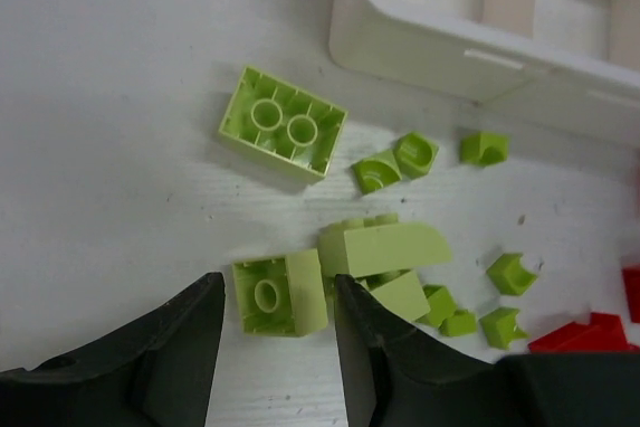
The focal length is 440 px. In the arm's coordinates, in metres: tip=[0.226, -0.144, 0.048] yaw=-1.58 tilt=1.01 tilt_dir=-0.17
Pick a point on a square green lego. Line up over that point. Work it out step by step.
Square green lego: pixel (276, 291)
Going straight down, the gripper lands at: (272, 282)
Gap right in the image ≈ 0.001 m
Gap up in the image ≈ -0.003 m
Image right, in the arm's axes = (cos(yaw), sin(yaw)) = (cos(-1.58), sin(-1.58)) = (-0.009, -1.000)
Image up, in the arm's axes = (-sin(yaw), cos(yaw)) = (1.000, -0.009)
Move = gap right × image right + gap up × image up = 0.001 × (-0.009, -1.000) + (-0.003) × (1.000, -0.009) = (-0.003, -0.001) m
Target = tip + move = (0.226, -0.144) + (-0.003, -0.001) = (0.223, -0.145) m
Length of the move = √((-0.003)² + (-0.001)²) = 0.003 m
Lined up before moving (within 0.02 m)? 0.003 < 0.02, so yes
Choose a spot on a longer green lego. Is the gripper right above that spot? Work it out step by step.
Longer green lego: pixel (383, 250)
Going straight down, the gripper lands at: (272, 282)
Gap right in the image ≈ 0.044 m
Gap up in the image ≈ 0.012 m
Image right, in the arm's axes = (cos(yaw), sin(yaw)) = (cos(-1.58), sin(-1.58)) = (-0.009, -1.000)
Image up, in the arm's axes = (-sin(yaw), cos(yaw)) = (1.000, -0.009)
Move = gap right × image right + gap up × image up = 0.044 × (-0.009, -1.000) + 0.012 × (1.000, -0.009) = (0.012, -0.044) m
Target = tip + move = (0.226, -0.144) + (0.012, -0.044) = (0.238, -0.188) m
Length of the move = √(0.012² + (-0.044)²) = 0.046 m
Lined up (within 0.02 m)? 0.046 ≥ 0.02, so no
